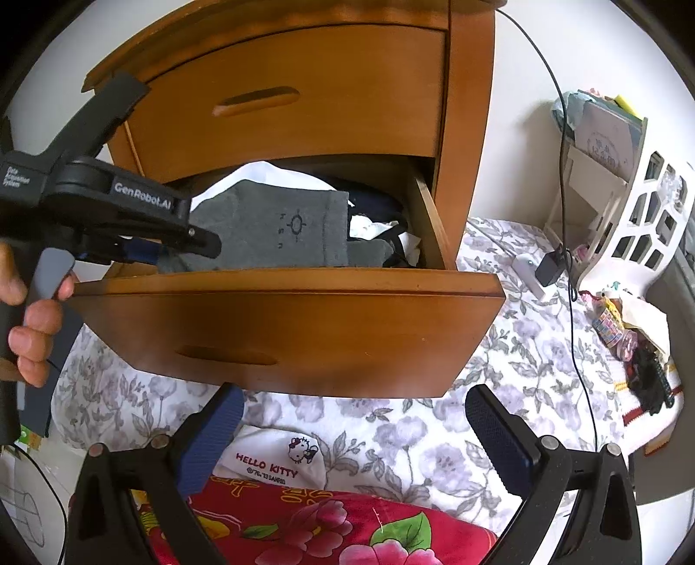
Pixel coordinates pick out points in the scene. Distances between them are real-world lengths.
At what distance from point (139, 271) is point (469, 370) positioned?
19.37 inches

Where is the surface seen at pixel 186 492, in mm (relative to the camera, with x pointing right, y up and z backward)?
(-52, -59, -57)

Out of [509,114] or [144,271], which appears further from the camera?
[509,114]

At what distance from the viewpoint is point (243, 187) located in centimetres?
22.3

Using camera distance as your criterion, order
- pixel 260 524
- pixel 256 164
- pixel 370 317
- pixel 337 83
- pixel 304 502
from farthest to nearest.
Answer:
pixel 256 164, pixel 304 502, pixel 337 83, pixel 260 524, pixel 370 317

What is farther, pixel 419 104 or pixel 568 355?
pixel 568 355

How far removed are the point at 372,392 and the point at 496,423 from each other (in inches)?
6.09

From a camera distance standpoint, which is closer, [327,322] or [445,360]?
[327,322]

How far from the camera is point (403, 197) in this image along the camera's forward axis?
1.203 feet

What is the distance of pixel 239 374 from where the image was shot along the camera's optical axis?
221mm

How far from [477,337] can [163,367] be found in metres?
0.301

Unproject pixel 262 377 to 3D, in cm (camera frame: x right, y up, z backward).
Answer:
(-7.9, -6.2, -22.0)

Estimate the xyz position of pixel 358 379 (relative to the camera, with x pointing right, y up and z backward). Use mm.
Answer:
(5, -58, -208)

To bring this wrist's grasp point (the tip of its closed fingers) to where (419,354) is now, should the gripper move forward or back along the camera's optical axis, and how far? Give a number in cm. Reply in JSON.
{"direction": "forward", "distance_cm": 4.4}

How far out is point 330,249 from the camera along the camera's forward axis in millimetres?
226

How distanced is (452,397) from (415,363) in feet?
0.719

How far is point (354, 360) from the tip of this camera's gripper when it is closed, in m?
0.054

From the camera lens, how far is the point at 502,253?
0.553 metres

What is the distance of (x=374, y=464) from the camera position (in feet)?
0.993

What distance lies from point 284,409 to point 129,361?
22.6cm

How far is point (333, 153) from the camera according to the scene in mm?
254

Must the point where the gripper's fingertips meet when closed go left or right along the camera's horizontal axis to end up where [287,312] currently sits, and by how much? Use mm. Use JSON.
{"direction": "left", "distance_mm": 37}

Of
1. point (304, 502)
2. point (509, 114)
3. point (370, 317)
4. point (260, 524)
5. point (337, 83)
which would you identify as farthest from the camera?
point (509, 114)

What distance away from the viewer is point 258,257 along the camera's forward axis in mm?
215

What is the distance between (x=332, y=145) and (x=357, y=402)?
327 mm

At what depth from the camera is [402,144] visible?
24.1 centimetres

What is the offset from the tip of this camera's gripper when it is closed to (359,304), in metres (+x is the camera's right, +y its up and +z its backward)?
(0.003, 0.038, -0.008)
